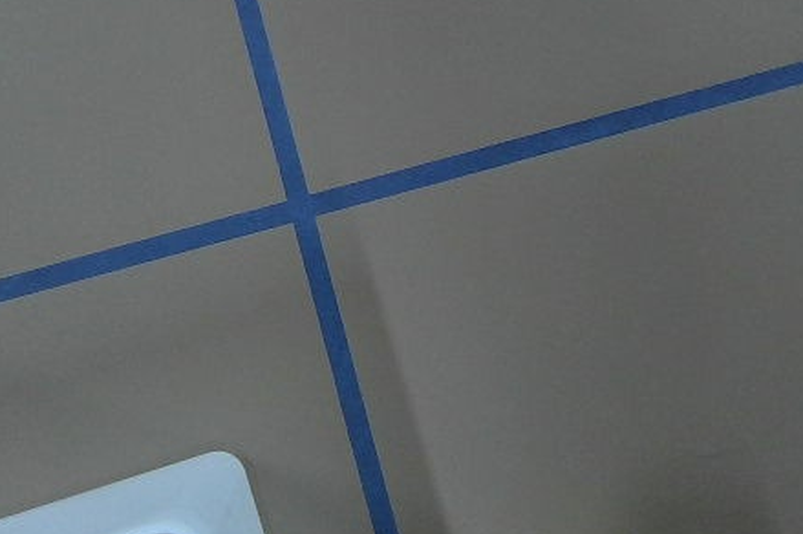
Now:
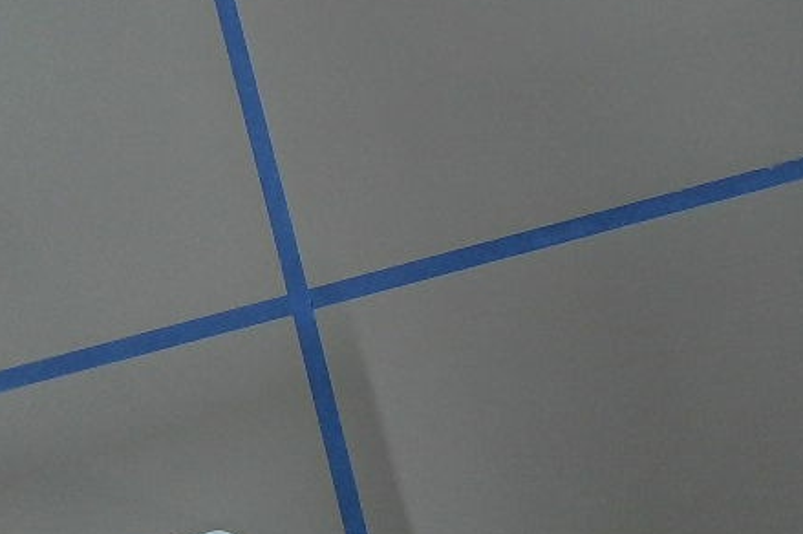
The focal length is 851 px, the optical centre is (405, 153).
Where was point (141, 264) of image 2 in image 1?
[125, 169]
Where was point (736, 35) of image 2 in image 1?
out of view
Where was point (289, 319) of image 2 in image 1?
[289, 227]
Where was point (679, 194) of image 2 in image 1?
[709, 91]
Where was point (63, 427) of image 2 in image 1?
[44, 345]
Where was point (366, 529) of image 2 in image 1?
[375, 446]
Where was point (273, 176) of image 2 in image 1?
[269, 73]
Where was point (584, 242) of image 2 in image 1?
[607, 143]
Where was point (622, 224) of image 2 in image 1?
[648, 123]
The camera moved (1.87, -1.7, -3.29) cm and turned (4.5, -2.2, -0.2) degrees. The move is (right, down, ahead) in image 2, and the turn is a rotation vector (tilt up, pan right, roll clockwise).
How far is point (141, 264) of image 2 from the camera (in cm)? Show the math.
Same point in image 1: (125, 169)
Lens distortion: small
Without the rotation = (125, 169) rotated by (-4.5, 2.2, 0.2) degrees = (159, 235)
Disparity in y = 235 - 264 = -29 px
Pixels from centre = 235 - 153 = 82 px
Depth = (focal length * move down - pixels from centre * move ahead) / disparity = (851 * (-1.7) - 82 * (-3.29)) / (-29) = (-1446.7 - (-269.78)) / (-29) = -1176.92 / (-29) = 40.6 cm
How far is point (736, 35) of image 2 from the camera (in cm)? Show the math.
Same point in image 1: out of view, so can't triangulate
Depth by eye ≈ 41.2 cm
